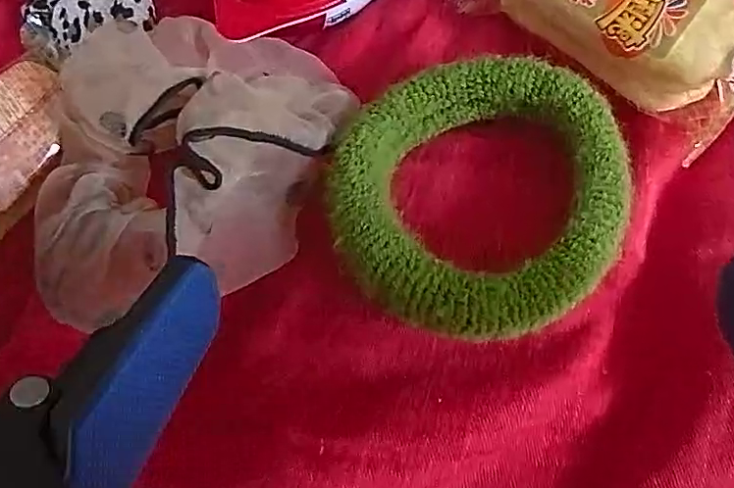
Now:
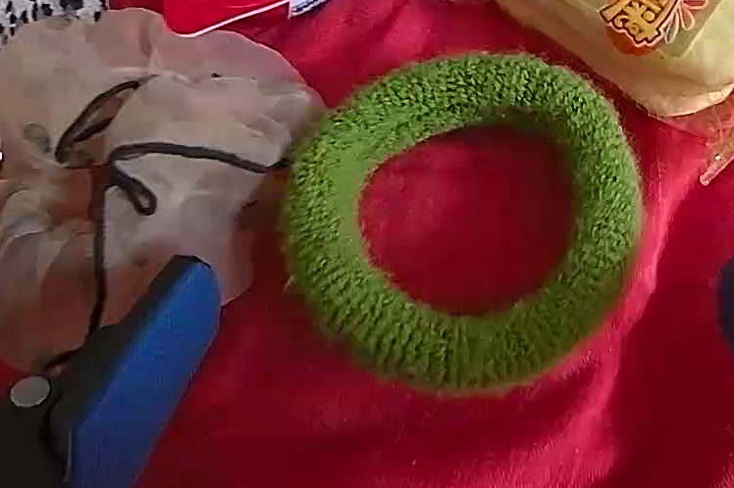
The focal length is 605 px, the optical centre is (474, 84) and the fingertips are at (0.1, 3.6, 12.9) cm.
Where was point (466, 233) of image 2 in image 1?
[483, 203]
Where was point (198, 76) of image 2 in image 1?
[251, 75]
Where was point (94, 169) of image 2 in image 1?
[156, 155]
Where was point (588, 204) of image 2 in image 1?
[585, 179]
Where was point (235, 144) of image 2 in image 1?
[288, 131]
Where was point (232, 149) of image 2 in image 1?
[286, 135]
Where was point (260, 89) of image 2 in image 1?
[308, 86]
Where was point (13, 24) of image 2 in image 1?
[66, 30]
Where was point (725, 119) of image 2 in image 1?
[704, 112]
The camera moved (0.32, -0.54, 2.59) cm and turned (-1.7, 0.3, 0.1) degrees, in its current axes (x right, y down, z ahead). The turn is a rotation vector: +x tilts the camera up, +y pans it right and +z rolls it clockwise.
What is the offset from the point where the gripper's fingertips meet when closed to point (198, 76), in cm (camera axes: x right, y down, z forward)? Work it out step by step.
In image 1: (251, 75)
Lens distortion: too large to triangulate
Depth ≈ 13.6 cm
Right of the camera ≈ -6.7 cm
Down from the camera ≈ -0.2 cm
Offset = (right, down, depth) - fingertips = (-6.7, -0.2, 13.6) - (0.1, 3.6, 12.9) = (-6.8, -3.8, 0.7) cm
Is that point where the fingertips would close? no
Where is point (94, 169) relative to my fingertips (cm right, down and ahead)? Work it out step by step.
In image 1: (156, 155)
Lens distortion: too large to triangulate
Depth ≈ 12.0 cm
Right of the camera ≈ -8.9 cm
Down from the camera ≈ 2.0 cm
Offset = (right, down, depth) - fingertips = (-8.9, 2.0, 12.0) - (0.1, 3.6, 12.9) = (-9.0, -1.6, -0.9) cm
Is that point where the fingertips would close? no
